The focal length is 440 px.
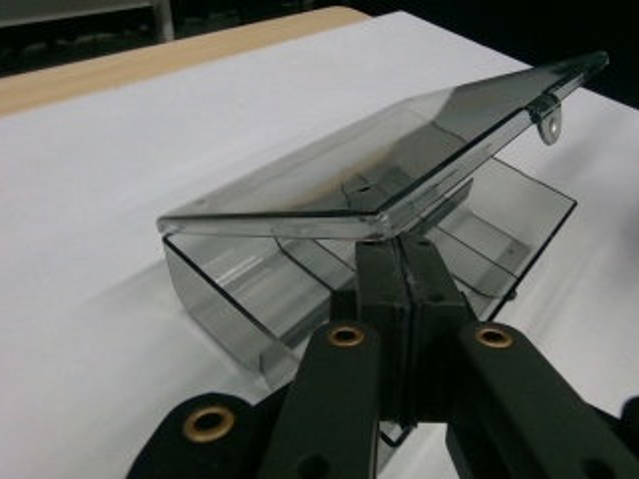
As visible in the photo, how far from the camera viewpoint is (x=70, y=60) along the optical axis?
175.0cm

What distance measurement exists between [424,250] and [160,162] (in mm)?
241

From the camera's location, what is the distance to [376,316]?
7.6 cm

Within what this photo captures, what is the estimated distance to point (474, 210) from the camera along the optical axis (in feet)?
0.939

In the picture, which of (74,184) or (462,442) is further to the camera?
(74,184)

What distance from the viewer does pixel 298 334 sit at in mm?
209

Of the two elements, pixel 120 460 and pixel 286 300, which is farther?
pixel 286 300

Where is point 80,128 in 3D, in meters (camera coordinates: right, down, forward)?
(-0.163, -0.076, 0.310)

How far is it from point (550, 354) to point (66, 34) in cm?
217.6

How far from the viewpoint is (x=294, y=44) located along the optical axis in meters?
0.451

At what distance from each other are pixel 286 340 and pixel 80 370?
0.087 m

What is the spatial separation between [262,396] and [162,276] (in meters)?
0.084

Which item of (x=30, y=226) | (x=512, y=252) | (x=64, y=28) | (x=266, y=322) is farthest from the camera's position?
(x=64, y=28)

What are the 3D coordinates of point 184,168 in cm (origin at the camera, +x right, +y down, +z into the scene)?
(-8.8, -4.6, 29.1)

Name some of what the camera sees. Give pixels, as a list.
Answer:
- smoky plastic box (232, 286)
- box lid (380, 168)

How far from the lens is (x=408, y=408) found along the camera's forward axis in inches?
3.12

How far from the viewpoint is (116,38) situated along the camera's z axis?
192.7 centimetres

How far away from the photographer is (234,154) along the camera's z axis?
1.010ft
